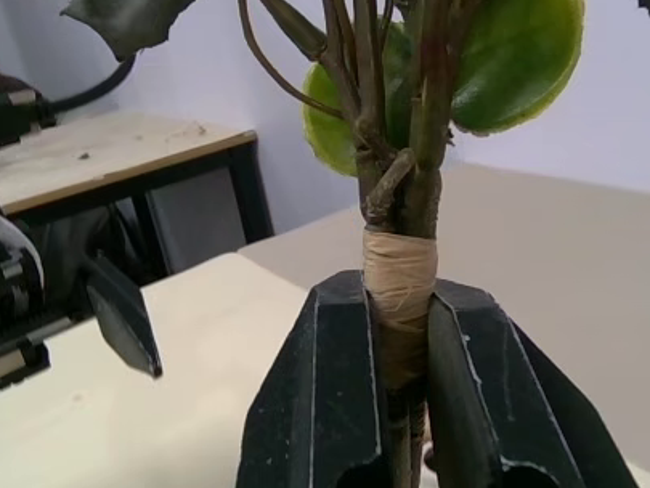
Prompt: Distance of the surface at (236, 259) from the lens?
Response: I'd estimate 76.0 cm.

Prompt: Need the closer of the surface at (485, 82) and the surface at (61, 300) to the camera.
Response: It looks like the surface at (485, 82) is nearer.

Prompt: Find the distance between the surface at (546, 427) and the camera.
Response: Close to 6.3 cm.

